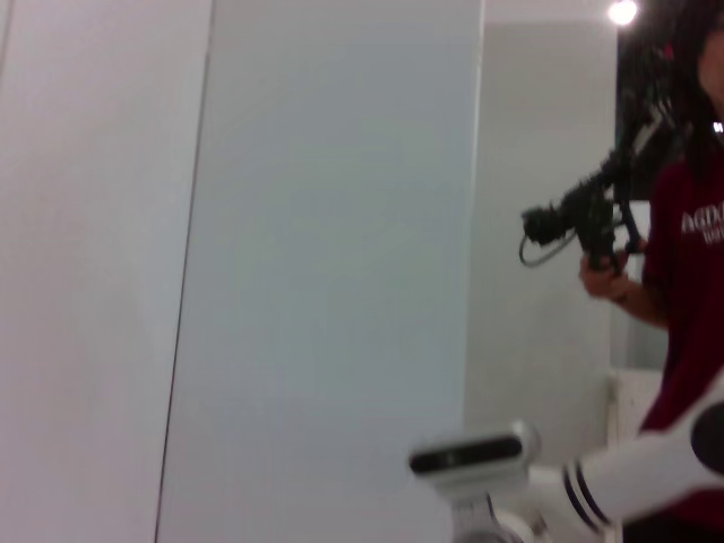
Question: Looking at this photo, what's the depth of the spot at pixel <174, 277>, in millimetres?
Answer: The distance between the camera and the spot at pixel <174, 277> comes out to 938 millimetres.

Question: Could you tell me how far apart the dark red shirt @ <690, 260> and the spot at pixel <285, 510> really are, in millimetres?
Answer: Measured in 3D, the distance from the dark red shirt @ <690, 260> to the spot at pixel <285, 510> is 740 millimetres.

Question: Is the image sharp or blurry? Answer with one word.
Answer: Blurry

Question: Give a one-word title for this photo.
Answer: Robotics

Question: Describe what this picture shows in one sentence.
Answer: A person in a dark red shirt stands at the right holding a black device, with part of a white robot arm in front and large pale panels filling the rest of the view.

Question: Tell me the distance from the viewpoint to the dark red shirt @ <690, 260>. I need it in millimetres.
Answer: Looking through the camera, the dark red shirt @ <690, 260> is about 1114 millimetres away.

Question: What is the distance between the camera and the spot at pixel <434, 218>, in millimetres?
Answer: By my estimate, the spot at pixel <434, 218> is 932 millimetres from the camera.

